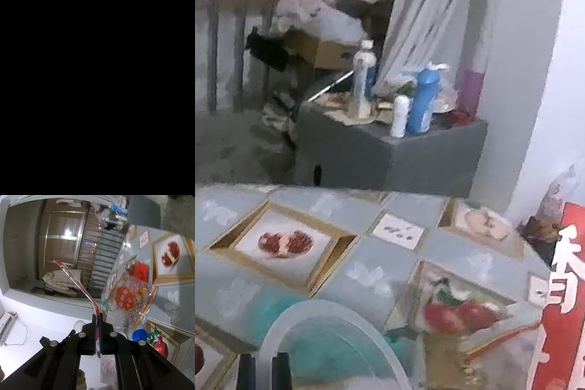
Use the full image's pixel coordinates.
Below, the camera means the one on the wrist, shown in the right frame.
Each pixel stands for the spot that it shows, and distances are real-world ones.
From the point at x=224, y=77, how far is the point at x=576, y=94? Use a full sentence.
The Euclidean distance from the point at x=224, y=77 to the point at x=576, y=94 measures 1.75 metres.
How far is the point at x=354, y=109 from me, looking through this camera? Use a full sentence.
The z-distance from the camera to the point at x=354, y=109 is 1.12 metres.
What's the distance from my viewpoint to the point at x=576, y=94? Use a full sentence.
The point at x=576, y=94 lies at roughly 1.45 metres from the camera.
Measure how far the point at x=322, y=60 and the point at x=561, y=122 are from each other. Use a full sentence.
Going straight from the point at x=322, y=60 to the point at x=561, y=122 covers 0.93 metres.
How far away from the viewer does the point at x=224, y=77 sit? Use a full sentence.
The point at x=224, y=77 has a depth from the camera of 2.13 metres.
